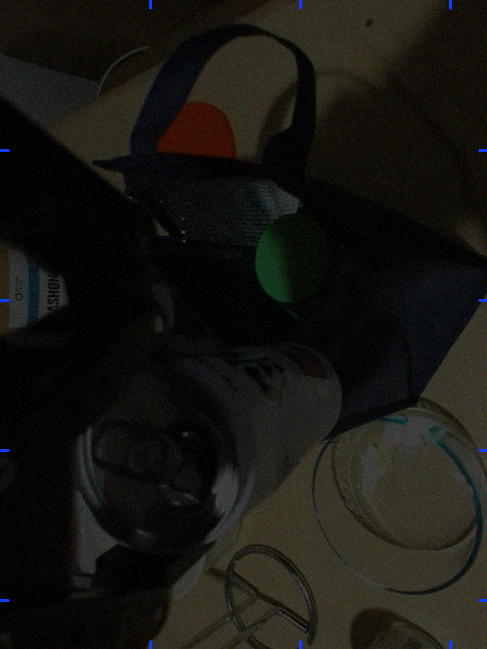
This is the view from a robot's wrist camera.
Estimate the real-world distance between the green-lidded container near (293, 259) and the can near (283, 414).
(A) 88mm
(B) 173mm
B

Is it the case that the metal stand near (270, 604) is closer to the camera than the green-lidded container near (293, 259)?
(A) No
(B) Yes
A

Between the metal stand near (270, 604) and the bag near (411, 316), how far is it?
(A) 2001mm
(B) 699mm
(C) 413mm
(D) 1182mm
C

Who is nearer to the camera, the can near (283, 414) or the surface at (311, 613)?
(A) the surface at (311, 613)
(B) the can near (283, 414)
B

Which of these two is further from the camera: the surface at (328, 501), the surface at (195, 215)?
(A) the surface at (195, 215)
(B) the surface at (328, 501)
B

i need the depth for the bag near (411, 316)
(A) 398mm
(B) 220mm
A

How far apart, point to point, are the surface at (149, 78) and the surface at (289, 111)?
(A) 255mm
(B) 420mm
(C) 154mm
A

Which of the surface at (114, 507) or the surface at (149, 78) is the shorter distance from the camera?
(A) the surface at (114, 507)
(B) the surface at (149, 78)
A

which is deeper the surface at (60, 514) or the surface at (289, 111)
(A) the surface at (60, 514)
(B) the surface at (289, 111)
B

